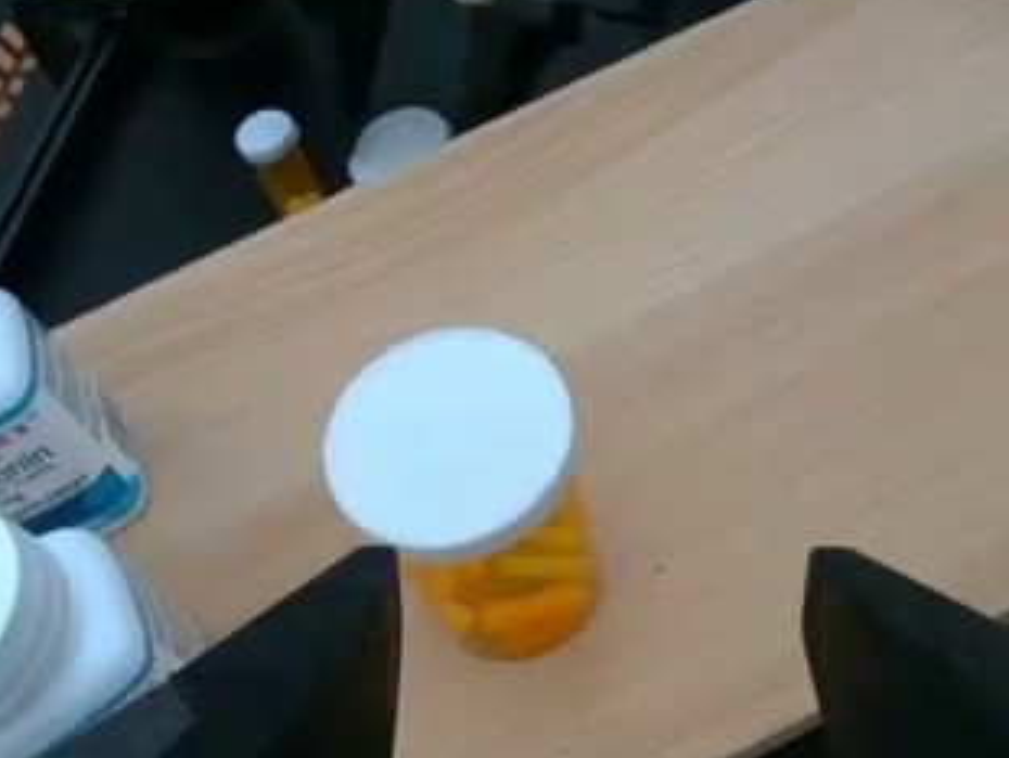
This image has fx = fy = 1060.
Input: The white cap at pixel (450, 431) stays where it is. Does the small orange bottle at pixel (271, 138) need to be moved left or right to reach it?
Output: right
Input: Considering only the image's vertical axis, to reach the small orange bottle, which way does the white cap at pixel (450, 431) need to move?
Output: up
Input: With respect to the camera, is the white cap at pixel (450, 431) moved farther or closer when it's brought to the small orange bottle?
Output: farther
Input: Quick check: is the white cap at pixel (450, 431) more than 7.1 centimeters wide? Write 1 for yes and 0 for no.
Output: 0
